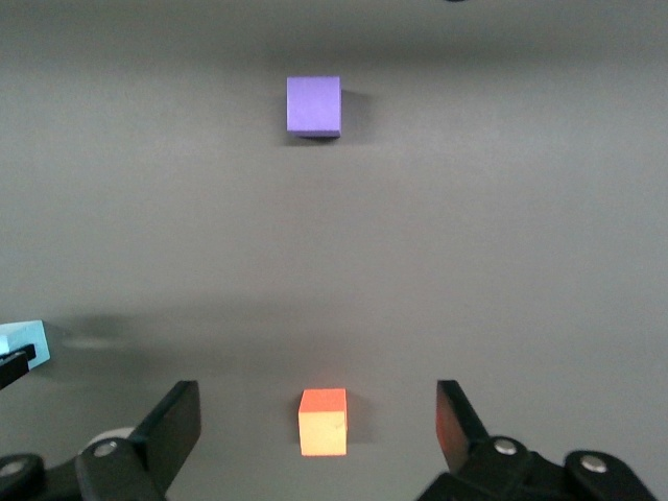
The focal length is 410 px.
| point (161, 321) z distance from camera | 57.5cm |
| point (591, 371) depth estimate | 56.1cm |
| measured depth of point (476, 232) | 53.5cm |
